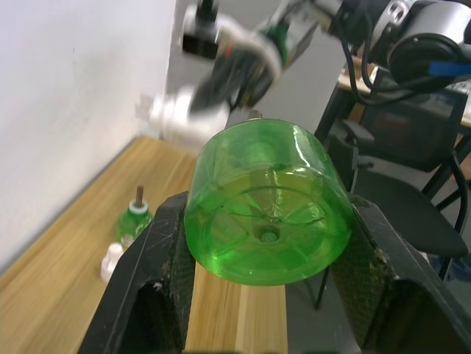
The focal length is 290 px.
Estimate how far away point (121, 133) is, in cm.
47.5
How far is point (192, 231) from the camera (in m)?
0.072
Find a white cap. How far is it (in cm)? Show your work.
Position in the image: (116, 248)
Endpoints: (101, 277), (119, 243)
Size in pixels = sqrt((119 - 101)**2 + (277 - 243)**2) = 38 px
Real size ~ 4.1 cm
Depth = focal length * real size / size in pixels = 290 * 4.1 / 38 = 31.3 cm
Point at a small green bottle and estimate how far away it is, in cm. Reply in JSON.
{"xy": [135, 220], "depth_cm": 34.6}
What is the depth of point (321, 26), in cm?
27.6
